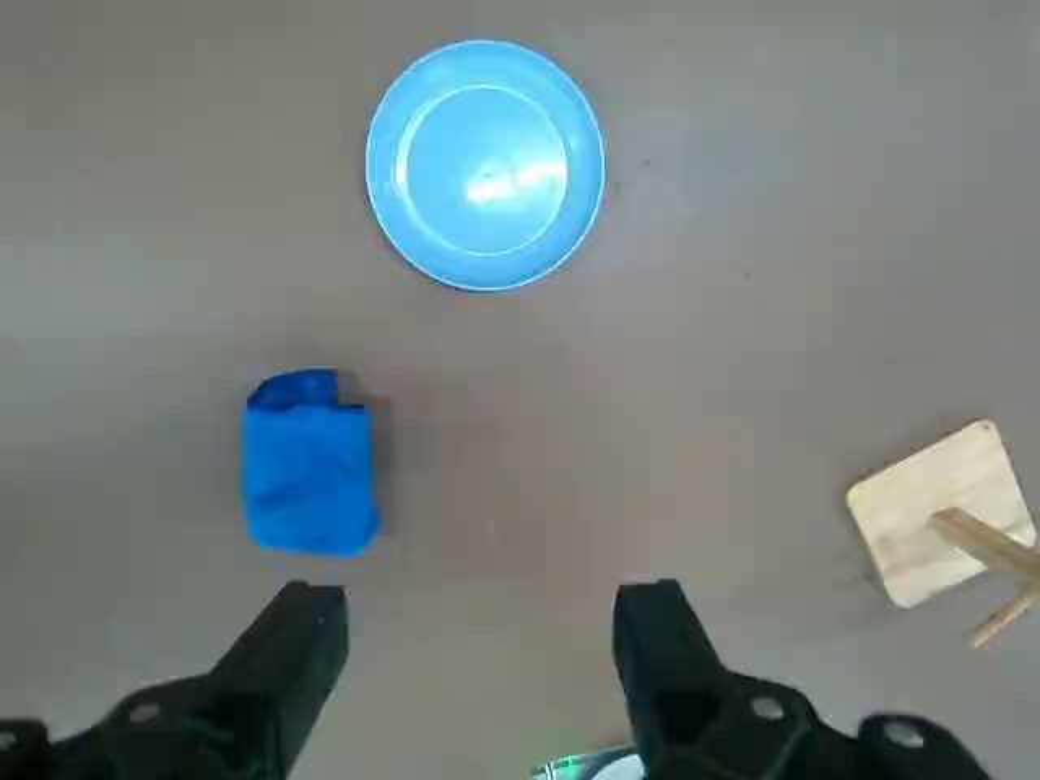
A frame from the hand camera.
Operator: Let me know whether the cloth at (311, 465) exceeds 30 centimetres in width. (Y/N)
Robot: N
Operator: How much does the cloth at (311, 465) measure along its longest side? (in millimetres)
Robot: ~170 millimetres
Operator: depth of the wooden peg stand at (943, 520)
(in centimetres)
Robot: ~61.9 centimetres
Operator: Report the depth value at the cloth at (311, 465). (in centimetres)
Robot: ~56.2 centimetres
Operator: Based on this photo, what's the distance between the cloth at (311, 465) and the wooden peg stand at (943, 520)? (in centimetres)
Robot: ~61.3 centimetres
